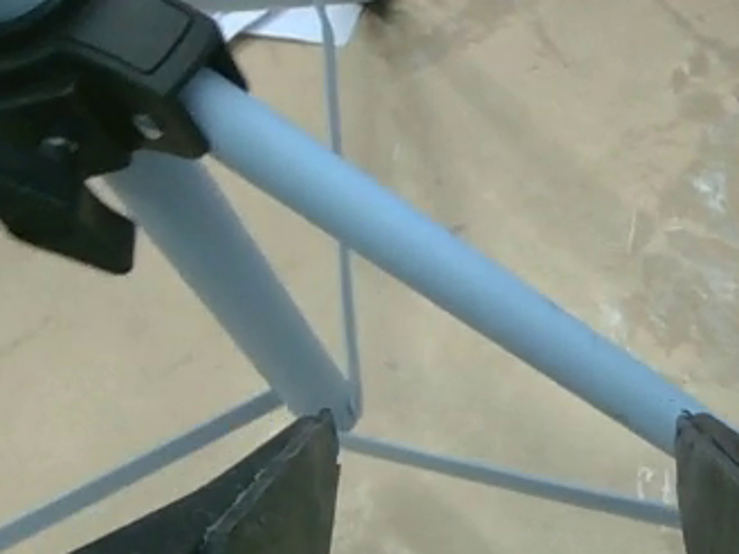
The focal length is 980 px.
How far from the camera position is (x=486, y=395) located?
1.200ft

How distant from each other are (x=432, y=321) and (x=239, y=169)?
22.1 cm

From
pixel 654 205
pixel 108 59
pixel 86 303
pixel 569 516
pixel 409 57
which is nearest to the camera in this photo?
pixel 108 59

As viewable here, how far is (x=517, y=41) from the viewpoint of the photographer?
45.6cm

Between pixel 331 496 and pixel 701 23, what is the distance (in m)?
0.367

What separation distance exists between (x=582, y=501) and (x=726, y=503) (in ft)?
0.786

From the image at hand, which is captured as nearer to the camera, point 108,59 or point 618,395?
point 108,59

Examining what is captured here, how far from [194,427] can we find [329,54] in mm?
188

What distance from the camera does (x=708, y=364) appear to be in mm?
347

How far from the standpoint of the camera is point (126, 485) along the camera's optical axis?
1.276 feet

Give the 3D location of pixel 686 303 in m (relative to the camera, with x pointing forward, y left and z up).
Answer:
(0.361, -0.121, -0.011)

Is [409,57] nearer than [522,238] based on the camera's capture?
No

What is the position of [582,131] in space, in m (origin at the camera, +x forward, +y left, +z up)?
(0.417, -0.094, 0.064)

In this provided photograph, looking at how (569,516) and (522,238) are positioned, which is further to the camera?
(522,238)

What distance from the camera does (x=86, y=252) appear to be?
0.177 m

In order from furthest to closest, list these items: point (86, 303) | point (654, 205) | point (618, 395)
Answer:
point (86, 303)
point (654, 205)
point (618, 395)

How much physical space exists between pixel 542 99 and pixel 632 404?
267mm

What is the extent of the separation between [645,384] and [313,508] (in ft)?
0.294

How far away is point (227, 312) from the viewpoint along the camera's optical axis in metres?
0.253

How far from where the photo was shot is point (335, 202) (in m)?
0.177

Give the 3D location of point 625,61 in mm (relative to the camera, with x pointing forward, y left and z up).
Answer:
(432, -118, 99)

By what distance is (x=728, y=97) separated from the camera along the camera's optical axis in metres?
0.406

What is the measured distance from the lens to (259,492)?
0.351 ft
